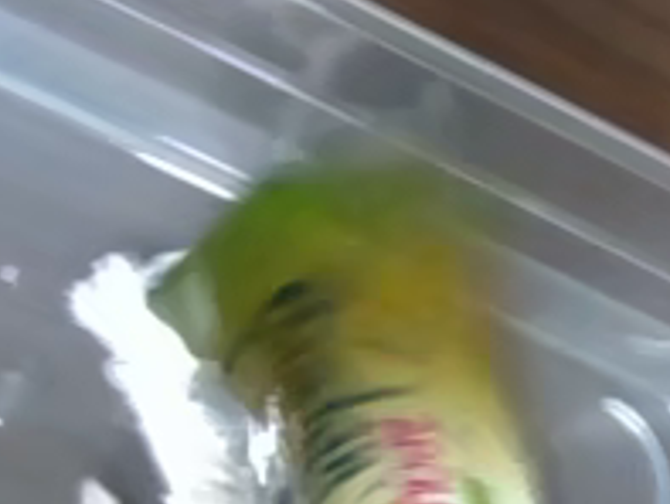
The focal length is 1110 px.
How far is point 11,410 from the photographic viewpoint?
0.236 metres

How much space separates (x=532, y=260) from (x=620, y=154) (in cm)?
3.7

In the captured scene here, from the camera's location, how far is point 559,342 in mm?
252

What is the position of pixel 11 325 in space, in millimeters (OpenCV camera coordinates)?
(-65, 15, 238)

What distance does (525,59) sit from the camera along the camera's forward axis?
0.267 m

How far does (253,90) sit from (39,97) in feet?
0.149

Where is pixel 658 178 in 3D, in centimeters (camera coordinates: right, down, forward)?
(8.0, -1.8, 26.6)

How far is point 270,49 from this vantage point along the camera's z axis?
257mm

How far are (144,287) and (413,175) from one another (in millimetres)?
64

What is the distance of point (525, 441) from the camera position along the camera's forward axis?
247mm

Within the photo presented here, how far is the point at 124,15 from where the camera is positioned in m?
0.254

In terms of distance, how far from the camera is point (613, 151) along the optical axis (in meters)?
0.266

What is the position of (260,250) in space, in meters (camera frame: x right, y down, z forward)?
(-0.014, 0.000, 0.224)

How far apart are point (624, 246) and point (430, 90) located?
6.0cm

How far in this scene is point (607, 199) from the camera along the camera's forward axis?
26.3 cm

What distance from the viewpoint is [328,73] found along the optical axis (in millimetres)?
259

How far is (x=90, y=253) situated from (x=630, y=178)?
0.127m
